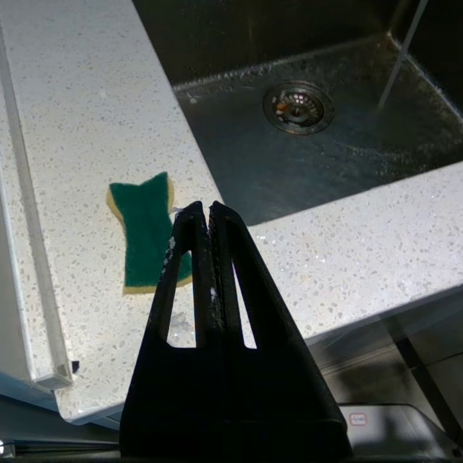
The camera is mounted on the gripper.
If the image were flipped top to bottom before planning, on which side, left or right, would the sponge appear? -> left
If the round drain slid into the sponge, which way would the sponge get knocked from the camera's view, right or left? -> left
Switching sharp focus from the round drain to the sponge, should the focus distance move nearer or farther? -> nearer
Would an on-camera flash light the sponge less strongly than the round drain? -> no
